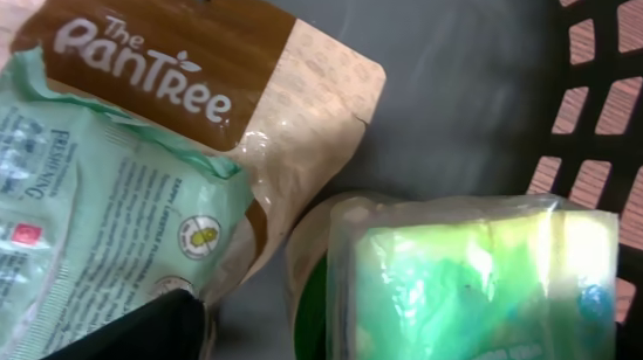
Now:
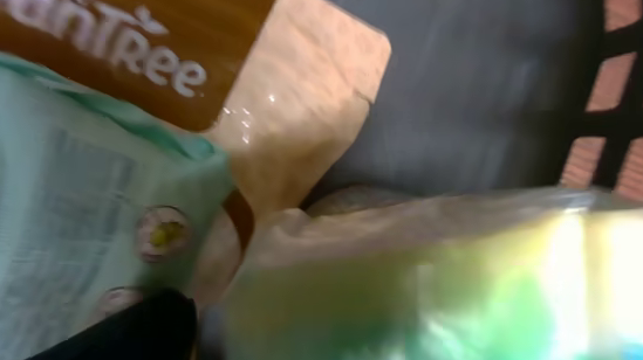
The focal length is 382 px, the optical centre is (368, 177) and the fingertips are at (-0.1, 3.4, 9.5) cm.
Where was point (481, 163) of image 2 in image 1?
[461, 176]
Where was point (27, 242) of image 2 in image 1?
[99, 239]
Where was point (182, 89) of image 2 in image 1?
[211, 116]
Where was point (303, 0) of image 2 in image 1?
[311, 38]
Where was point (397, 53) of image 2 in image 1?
[391, 80]
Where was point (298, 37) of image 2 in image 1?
[306, 71]
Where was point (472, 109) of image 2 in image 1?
[456, 129]
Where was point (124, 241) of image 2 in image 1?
[171, 241]
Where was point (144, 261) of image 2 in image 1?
[187, 257]
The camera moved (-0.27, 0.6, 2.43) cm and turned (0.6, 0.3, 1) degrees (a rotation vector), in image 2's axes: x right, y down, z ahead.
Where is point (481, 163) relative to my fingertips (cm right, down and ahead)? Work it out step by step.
In image 1: (461, 176)
Lens distortion: small
With the camera's turn undone = (461, 176) rotated by (-0.6, -0.3, -1) degrees = (459, 178)
Shift in x = 459 - 481 = -22 px
Pixels from centre = 459 - 368 = 91 px
Depth = (focal length * move right - pixels from centre * move ahead) / shift = (382 * (-0.27) - 91 * 2.43) / (-22) = (-103.14 - 221.13) / (-22) = -324.27 / (-22) = 14.7 cm
Right of the camera = (x - centre x) * depth / focal length = (481 - 368) * 14.7 / 382 = 4.3 cm
Down from the camera = (y - centre y) * depth / focal length = (163 - 177) * 14.7 / 382 = -0.5 cm
From the fingertips = (right, down, depth) - fingertips = (4.3, -0.5, 14.7) - (-0.1, 3.4, 9.5) = (4.4, -3.9, 5.2) cm
Would closing now pinch that exact spot? no
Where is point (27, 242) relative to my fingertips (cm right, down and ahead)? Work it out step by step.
In image 1: (99, 239)
Lens distortion: small
With the camera's turn undone = (99, 239) rotated by (-0.6, -0.3, -1) degrees = (97, 248)
Shift in x = 97 - 27 = 70 px
Pixels from centre = 97 - 368 = -271 px
Depth = (focal length * move right - pixels from centre * move ahead) / shift = (382 * (-0.27) - (-271) * 2.43) / 70 = (-103.14 - (-658.53)) / 70 = 555.39 / 70 = 7.9 cm
Right of the camera = (x - centre x) * depth / focal length = (27 - 368) * 7.9 / 382 = -7.1 cm
Down from the camera = (y - centre y) * depth / focal length = (242 - 177) * 7.9 / 382 = 1.3 cm
From the fingertips = (right, down, depth) - fingertips = (-7.1, 1.3, 7.9) - (-0.1, 3.4, 9.5) = (-7.0, -2.1, -1.6) cm
Would closing now pinch that exact spot? no
